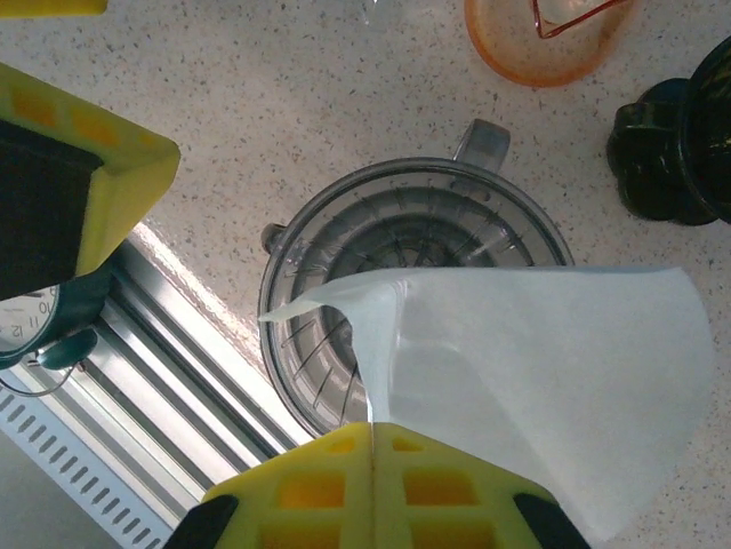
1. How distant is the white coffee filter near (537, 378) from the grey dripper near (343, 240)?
76 mm
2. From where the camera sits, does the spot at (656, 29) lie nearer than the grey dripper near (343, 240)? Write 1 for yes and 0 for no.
0
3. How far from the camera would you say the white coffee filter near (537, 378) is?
Roughly 130 mm from the viewpoint.
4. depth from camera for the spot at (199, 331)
The camera is 325 mm from the spot at (199, 331).
